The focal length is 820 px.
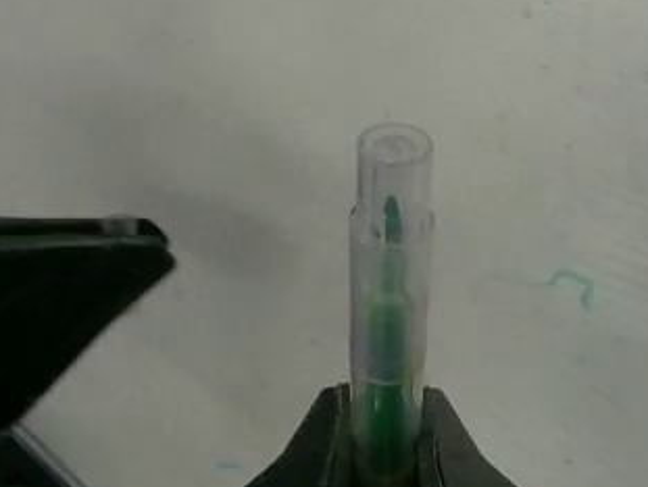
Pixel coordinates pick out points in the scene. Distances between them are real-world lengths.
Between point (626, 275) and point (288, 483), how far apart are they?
153mm

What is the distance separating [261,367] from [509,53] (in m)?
0.168

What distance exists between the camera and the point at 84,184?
0.417m

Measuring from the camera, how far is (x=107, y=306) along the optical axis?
255 mm

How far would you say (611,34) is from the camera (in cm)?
21.4

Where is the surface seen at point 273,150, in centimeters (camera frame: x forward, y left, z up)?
(31.5, 1.8, 3.5)

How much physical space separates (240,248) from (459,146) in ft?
0.384

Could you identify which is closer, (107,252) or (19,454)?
(107,252)

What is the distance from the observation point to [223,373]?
14.11 inches

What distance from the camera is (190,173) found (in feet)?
1.162

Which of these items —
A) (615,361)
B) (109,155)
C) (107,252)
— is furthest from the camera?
(109,155)

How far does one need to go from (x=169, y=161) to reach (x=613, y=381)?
21.5 cm

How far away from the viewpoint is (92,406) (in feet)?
1.466

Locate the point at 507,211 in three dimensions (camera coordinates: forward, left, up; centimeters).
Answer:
(24.5, -5.6, 1.0)

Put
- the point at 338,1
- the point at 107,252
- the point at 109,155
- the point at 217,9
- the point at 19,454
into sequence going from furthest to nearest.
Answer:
the point at 19,454 → the point at 109,155 → the point at 217,9 → the point at 338,1 → the point at 107,252

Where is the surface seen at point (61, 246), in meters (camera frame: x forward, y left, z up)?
(0.243, 0.075, -0.001)

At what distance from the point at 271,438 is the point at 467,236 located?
13.7cm

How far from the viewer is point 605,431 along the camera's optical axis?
0.760 ft

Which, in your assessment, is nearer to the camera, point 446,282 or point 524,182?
point 524,182

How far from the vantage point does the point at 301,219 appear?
310 millimetres

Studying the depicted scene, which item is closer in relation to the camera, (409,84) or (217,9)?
(409,84)

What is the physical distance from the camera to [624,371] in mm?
225

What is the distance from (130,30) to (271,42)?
0.306ft
